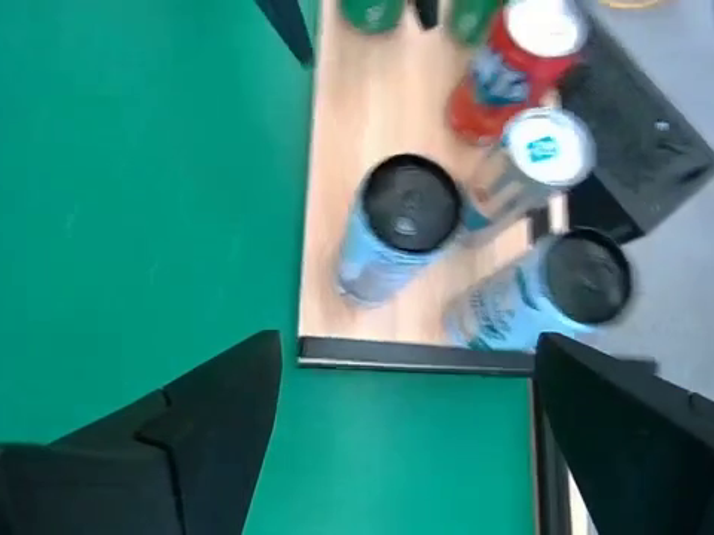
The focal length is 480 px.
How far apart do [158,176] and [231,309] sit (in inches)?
5.47

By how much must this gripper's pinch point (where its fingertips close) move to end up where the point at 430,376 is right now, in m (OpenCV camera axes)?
(0.052, 0.077, 0.313)

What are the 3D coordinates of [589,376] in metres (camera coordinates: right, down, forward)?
(0.041, 0.019, 0.084)

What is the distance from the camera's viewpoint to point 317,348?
23.9 cm

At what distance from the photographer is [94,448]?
0.188ft

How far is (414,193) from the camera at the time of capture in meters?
0.249

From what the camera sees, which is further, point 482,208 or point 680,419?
point 482,208

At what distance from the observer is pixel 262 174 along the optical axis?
0.448 m

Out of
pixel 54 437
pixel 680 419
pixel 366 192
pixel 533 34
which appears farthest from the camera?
pixel 54 437

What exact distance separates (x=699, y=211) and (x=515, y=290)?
64.63 inches

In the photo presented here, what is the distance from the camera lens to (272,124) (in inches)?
18.19

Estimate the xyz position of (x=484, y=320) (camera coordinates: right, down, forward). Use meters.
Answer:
(0.083, 0.035, 0.314)

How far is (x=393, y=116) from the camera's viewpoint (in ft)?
1.401

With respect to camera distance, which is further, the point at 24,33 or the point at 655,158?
the point at 655,158

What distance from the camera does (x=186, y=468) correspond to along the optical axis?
64 mm

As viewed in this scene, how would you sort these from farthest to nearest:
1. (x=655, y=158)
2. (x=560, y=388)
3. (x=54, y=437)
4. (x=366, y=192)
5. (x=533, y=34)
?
(x=655, y=158) > (x=54, y=437) > (x=533, y=34) > (x=366, y=192) > (x=560, y=388)

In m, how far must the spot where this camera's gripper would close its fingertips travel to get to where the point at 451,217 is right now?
0.151

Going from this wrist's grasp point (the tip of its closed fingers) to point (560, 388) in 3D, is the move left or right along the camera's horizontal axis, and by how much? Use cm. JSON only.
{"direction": "right", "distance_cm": 2.8}

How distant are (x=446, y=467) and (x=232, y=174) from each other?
32.0 cm

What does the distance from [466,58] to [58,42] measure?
38.2 centimetres

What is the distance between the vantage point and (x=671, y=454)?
6.5 cm

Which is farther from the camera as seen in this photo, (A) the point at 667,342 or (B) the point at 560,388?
(A) the point at 667,342

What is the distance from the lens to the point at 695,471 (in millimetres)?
61

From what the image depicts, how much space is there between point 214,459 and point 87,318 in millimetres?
379

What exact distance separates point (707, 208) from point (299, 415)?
168.2cm

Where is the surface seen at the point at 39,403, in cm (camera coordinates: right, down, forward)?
(-24.6, 10.5, 37.3)

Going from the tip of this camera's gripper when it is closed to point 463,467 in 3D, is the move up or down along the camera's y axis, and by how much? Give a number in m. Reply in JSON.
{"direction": "down", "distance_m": 0.151}
